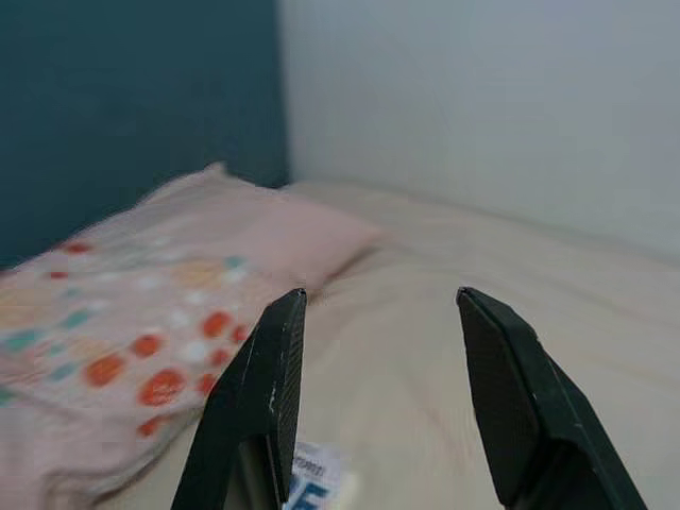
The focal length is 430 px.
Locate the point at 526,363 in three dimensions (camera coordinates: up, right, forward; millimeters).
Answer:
(-21, 34, 78)

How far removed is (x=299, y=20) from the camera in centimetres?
91.0

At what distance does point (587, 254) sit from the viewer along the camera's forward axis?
0.768 m

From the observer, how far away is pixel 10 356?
15.34 inches

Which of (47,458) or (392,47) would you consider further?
(392,47)

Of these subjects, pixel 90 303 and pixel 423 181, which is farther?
pixel 423 181

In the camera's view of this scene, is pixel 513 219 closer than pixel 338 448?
No

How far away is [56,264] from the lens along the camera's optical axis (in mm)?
493

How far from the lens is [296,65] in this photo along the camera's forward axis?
0.959 meters

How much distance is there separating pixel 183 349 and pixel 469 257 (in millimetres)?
508

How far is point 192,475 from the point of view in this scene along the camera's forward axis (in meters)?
0.061

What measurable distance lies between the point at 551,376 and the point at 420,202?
2.832 ft

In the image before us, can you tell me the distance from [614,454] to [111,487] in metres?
0.440

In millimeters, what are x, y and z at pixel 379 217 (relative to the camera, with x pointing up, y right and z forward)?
(64, 79, 866)

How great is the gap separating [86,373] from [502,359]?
420mm

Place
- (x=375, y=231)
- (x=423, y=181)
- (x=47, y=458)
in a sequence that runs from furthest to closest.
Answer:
(x=423, y=181)
(x=375, y=231)
(x=47, y=458)

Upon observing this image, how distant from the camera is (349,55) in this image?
0.891 metres

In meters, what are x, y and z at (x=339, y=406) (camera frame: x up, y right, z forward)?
(-0.183, -0.001, 0.497)

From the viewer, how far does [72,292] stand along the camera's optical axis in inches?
18.06

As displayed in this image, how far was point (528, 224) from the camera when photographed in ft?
2.756

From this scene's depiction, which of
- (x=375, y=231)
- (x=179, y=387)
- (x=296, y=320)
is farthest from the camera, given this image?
(x=375, y=231)

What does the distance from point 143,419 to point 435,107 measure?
0.733 metres

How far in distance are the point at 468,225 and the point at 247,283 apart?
0.487 metres
